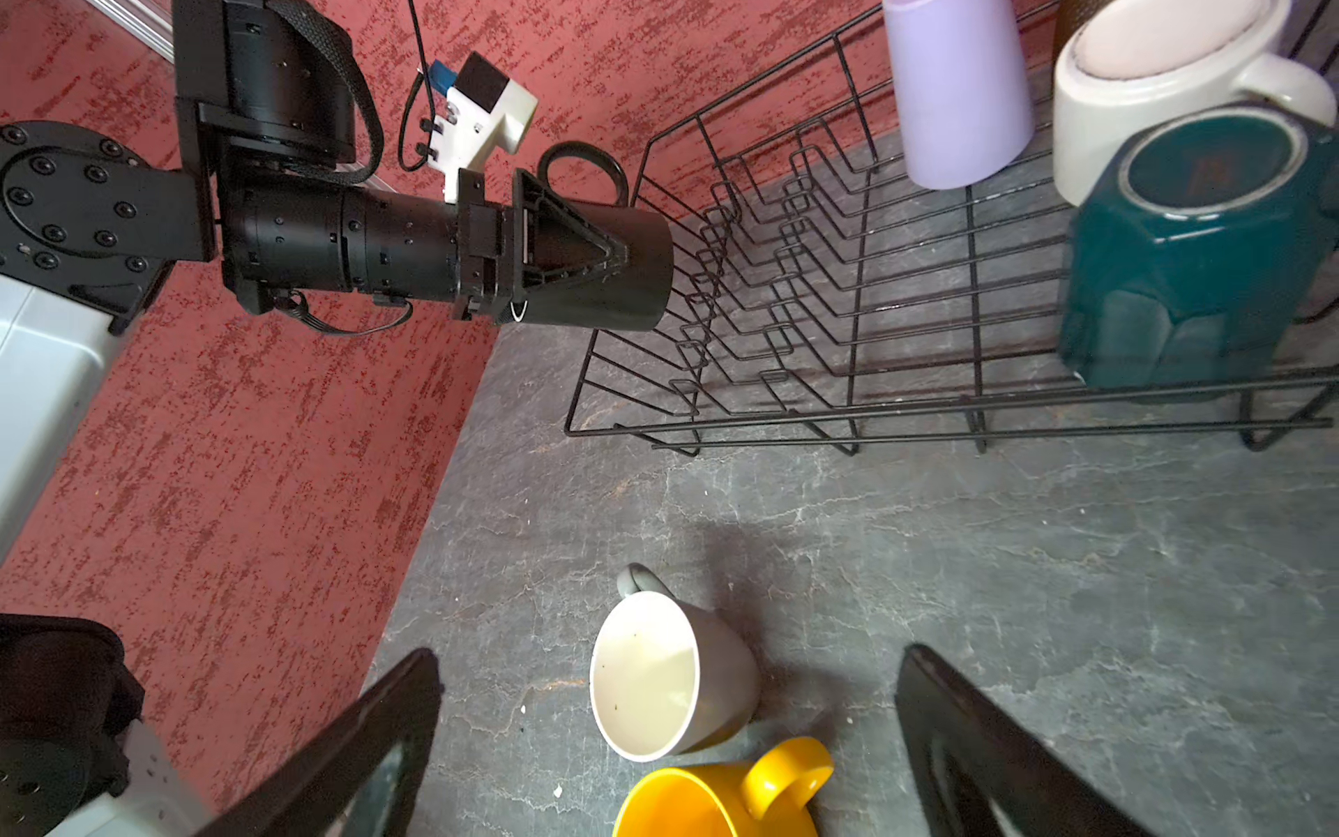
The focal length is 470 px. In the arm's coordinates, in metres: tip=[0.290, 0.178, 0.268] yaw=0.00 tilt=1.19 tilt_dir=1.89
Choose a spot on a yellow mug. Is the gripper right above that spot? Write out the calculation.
Yellow mug: at (769, 794)
Going straight down, the gripper lands at: (943, 724)
Gap right in the picture ≈ -0.068 m
Gap up in the picture ≈ -0.026 m
Picture right, in the arm's axes = (cos(yaw), sin(yaw)) = (cos(0.00), sin(0.00)) = (1.000, 0.000)
Picture up, in the arm's axes = (-sin(yaw), cos(yaw)) = (0.000, 1.000)
Move = gap right × picture right + gap up × picture up = -0.068 × (1.000, 0.000) + (-0.026) × (0.000, 1.000) = (-0.068, -0.026) m
Goal = tip + move = (0.290, 0.178) + (-0.068, -0.026) = (0.222, 0.152) m
Length of the move = √((-0.068)² + (-0.026)²) = 0.073 m
Lined up (within 0.02 m)? 0.073 ≥ 0.02, so no
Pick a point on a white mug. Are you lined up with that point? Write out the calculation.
White mug: at (676, 684)
Going straight down, the gripper lands at: (943, 724)
Gap right in the picture ≈ -0.152 m
Gap up in the picture ≈ 0.027 m
Picture right, in the arm's axes = (cos(yaw), sin(yaw)) = (cos(0.00), sin(0.00)) = (1.000, 0.000)
Picture up, in the arm's axes = (-sin(yaw), cos(yaw)) = (0.000, 1.000)
Move = gap right × picture right + gap up × picture up = -0.152 × (1.000, 0.000) + 0.027 × (0.000, 1.000) = (-0.152, 0.027) m
Goal = tip + move = (0.290, 0.178) + (-0.152, 0.027) = (0.138, 0.205) m
Length of the move = √((-0.152)² + 0.027²) = 0.154 m
Lined up (within 0.02 m)? 0.154 ≥ 0.02, so no
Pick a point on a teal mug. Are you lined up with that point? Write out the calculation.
Teal mug: at (1206, 222)
Going straight down, the gripper lands at: (943, 724)
Gap right in the picture ≈ 0.159 m
Gap up in the picture ≈ 0.134 m
Picture right, in the arm's axes = (cos(yaw), sin(yaw)) = (cos(0.00), sin(0.00)) = (1.000, 0.000)
Picture up, in the arm's axes = (-sin(yaw), cos(yaw)) = (0.000, 1.000)
Move = gap right × picture right + gap up × picture up = 0.159 × (1.000, 0.000) + 0.134 × (0.000, 1.000) = (0.159, 0.134) m
Goal = tip + move = (0.290, 0.178) + (0.159, 0.134) = (0.449, 0.312) m
Length of the move = √(0.159² + 0.134²) = 0.208 m
Lined up (within 0.02 m)? 0.208 ≥ 0.02, so no
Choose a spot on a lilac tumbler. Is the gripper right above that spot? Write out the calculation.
Lilac tumbler: at (959, 71)
Going straight down, the gripper lands at: (943, 724)
Gap right in the picture ≈ 0.141 m
Gap up in the picture ≈ 0.329 m
Picture right, in the arm's axes = (cos(yaw), sin(yaw)) = (cos(0.00), sin(0.00)) = (1.000, 0.000)
Picture up, in the arm's axes = (-sin(yaw), cos(yaw)) = (0.000, 1.000)
Move = gap right × picture right + gap up × picture up = 0.141 × (1.000, 0.000) + 0.329 × (0.000, 1.000) = (0.141, 0.329) m
Goal = tip + move = (0.290, 0.178) + (0.141, 0.329) = (0.431, 0.507) m
Length of the move = √(0.141² + 0.329²) = 0.358 m
Lined up (within 0.02 m)? 0.358 ≥ 0.02, so no
